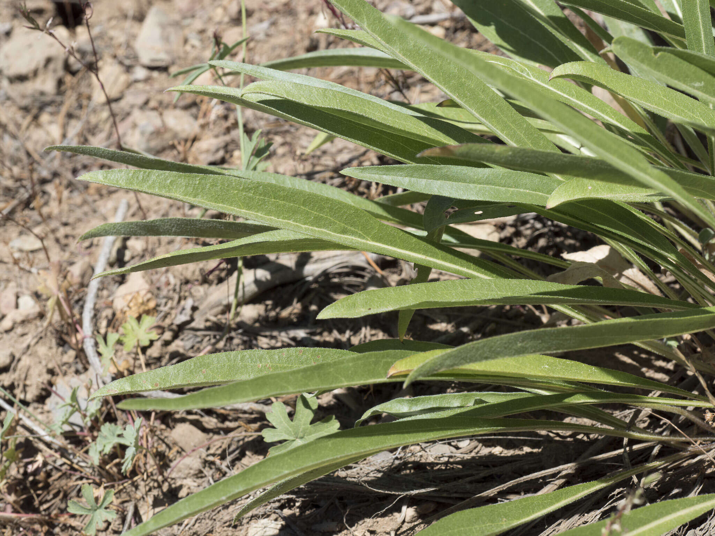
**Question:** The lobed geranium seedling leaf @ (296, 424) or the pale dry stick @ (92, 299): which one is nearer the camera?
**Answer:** the lobed geranium seedling leaf

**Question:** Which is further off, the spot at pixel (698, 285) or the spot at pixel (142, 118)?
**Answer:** the spot at pixel (142, 118)

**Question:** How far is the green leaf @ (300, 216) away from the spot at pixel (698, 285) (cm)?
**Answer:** 11.7 cm

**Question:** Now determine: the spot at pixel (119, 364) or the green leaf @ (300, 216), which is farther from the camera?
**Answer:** the spot at pixel (119, 364)

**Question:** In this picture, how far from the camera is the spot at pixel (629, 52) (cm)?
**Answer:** 17.3 cm

